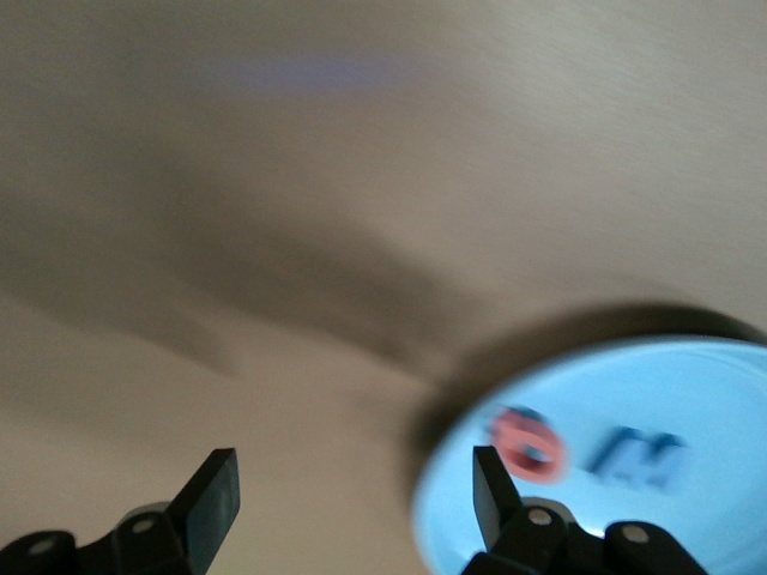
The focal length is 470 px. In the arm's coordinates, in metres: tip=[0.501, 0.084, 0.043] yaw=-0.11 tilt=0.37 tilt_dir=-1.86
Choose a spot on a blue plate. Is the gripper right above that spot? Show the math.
Blue plate: at (718, 382)
Going straight down, the gripper lands at: (368, 375)
Error right in the picture ≈ 0.148 m
Error up in the picture ≈ 0.004 m
Picture right, in the arm's axes = (cos(yaw), sin(yaw)) = (cos(-0.11), sin(-0.11)) = (0.994, -0.110)
Picture up, in the arm's axes = (-sin(yaw), cos(yaw)) = (0.110, 0.994)
Move = error right * picture right + error up * picture up = 0.148 * (0.994, -0.110) + 0.004 * (0.110, 0.994) = (0.148, -0.012) m
Target = tip + move = (0.501, 0.084) + (0.148, -0.012) = (0.649, 0.072) m
Length of the move = sqrt(0.148^2 + (-0.012)^2) = 0.148 m
Lined up (within 0.02 m)? 0.148 >= 0.02, so no
